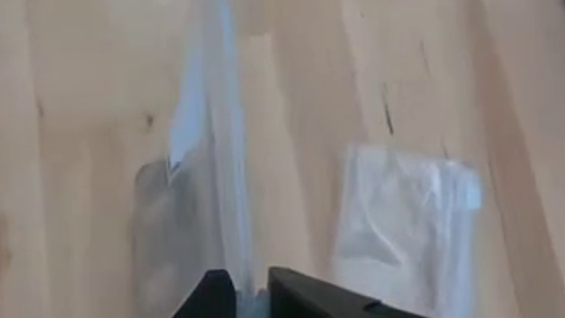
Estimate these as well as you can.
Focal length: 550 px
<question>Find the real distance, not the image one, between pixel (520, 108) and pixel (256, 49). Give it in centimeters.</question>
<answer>15.3</answer>
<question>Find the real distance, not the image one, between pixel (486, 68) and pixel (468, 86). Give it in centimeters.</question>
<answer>1.8</answer>
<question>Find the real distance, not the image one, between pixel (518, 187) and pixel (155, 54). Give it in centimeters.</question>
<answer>21.0</answer>
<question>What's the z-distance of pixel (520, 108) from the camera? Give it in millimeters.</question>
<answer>336</answer>
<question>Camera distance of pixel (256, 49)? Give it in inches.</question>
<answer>12.1</answer>
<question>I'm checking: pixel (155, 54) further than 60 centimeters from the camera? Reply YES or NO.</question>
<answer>NO</answer>
